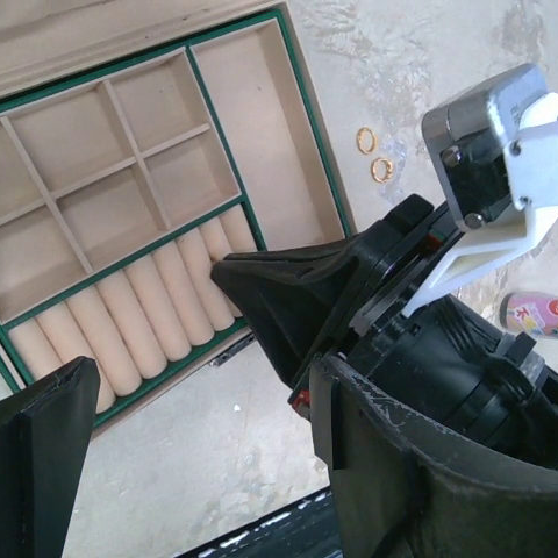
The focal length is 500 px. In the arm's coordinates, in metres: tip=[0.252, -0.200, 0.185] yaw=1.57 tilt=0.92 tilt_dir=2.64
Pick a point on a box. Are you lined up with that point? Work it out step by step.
Box: at (90, 138)
Where the gripper would land if it went straight down: (91, 321)
Gap right in the picture ≈ 0.003 m
Gap up in the picture ≈ 0.091 m
Picture right, in the arm's axes = (cos(yaw), sin(yaw)) = (cos(1.57), sin(1.57)) = (0.001, 1.000)
Picture up, in the arm's axes = (-sin(yaw), cos(yaw)) = (-1.000, 0.001)
Move = gap right * picture right + gap up * picture up = 0.003 * (0.001, 1.000) + 0.091 * (-1.000, 0.001) = (-0.091, 0.003) m
Goal = tip + move = (0.252, -0.200) + (-0.091, 0.003) = (0.161, -0.197) m
Distance to move = sqrt((-0.091)^2 + 0.003^2) = 0.091 m
Lined up (within 0.02 m)? 0.091 >= 0.02, so no
